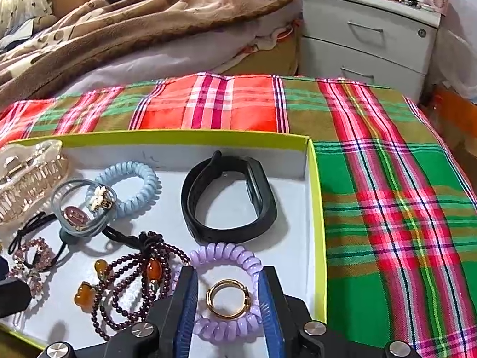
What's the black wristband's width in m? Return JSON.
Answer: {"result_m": 0.053}
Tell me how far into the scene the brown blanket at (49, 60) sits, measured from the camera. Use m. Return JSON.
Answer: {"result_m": 0.435}
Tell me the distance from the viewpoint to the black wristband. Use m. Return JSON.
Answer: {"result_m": 0.182}
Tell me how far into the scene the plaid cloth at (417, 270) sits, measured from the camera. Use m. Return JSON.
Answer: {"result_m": 0.137}
